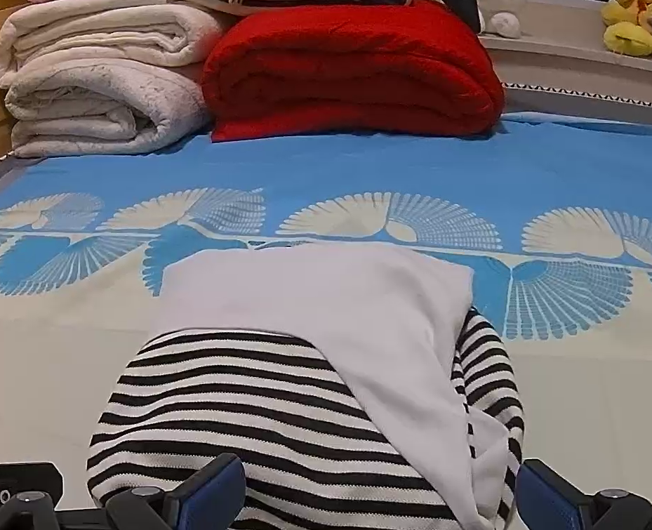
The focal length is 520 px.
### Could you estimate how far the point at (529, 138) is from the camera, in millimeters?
935 mm

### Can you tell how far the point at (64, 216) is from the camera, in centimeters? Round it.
80 cm

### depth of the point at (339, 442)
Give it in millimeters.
285 mm

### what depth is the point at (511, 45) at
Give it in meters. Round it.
1.25 m

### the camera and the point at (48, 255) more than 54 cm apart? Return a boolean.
True

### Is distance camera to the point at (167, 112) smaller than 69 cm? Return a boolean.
False

